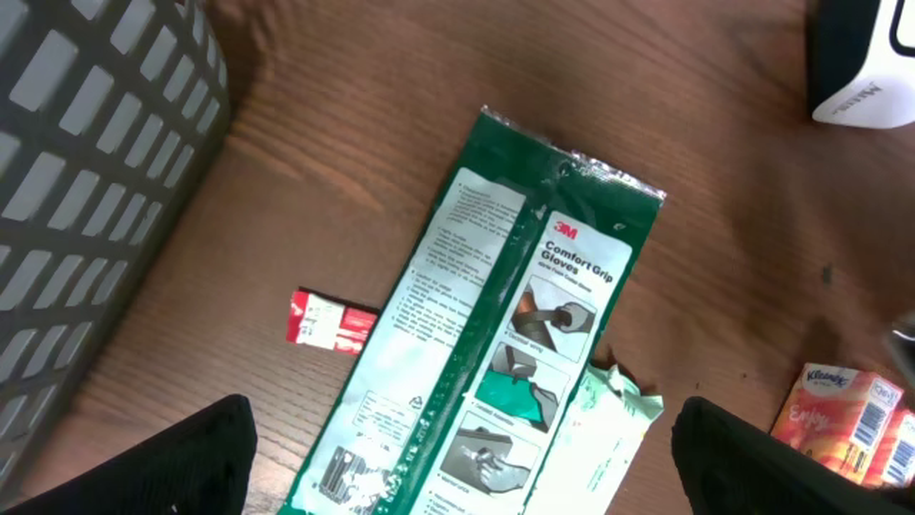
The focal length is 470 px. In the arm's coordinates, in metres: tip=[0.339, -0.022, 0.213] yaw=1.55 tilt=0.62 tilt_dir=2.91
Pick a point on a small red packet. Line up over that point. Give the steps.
Small red packet: pixel (332, 324)
Where the gripper would land: (411, 359)
Gap right in the image ≈ -0.051 m
Gap up in the image ≈ 0.022 m
Image right, in the arm's axes = (cos(yaw), sin(yaw)) = (cos(1.55), sin(1.55)) = (0.021, 1.000)
Image up, in the arm's axes = (-sin(yaw), cos(yaw)) = (-1.000, 0.021)
Move = gap right * image right + gap up * image up = -0.051 * (0.021, 1.000) + 0.022 * (-1.000, 0.021) = (-0.023, -0.051) m
New position = tip + move = (0.339, -0.022) + (-0.023, -0.051) = (0.316, -0.073) m
Length of the move = sqrt((-0.023)^2 + (-0.051)^2) = 0.056 m
Already lined up (within 0.02 m)? 0.056 >= 0.02, so no
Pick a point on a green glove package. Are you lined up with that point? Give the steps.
Green glove package: pixel (436, 437)
Where the gripper would land: (411, 359)
Gap right in the image ≈ 0.016 m
Gap up in the image ≈ -0.047 m
Image right, in the arm's axes = (cos(yaw), sin(yaw)) = (cos(1.55), sin(1.55)) = (0.021, 1.000)
Image up, in the arm's axes = (-sin(yaw), cos(yaw)) = (-1.000, 0.021)
Move = gap right * image right + gap up * image up = 0.016 * (0.021, 1.000) + (-0.047) * (-1.000, 0.021) = (0.047, 0.015) m
New position = tip + move = (0.339, -0.022) + (0.047, 0.015) = (0.386, -0.007) m
Length of the move = sqrt(0.047^2 + 0.015^2) = 0.049 m
Lined up (within 0.02 m)? 0.049 >= 0.02, so no
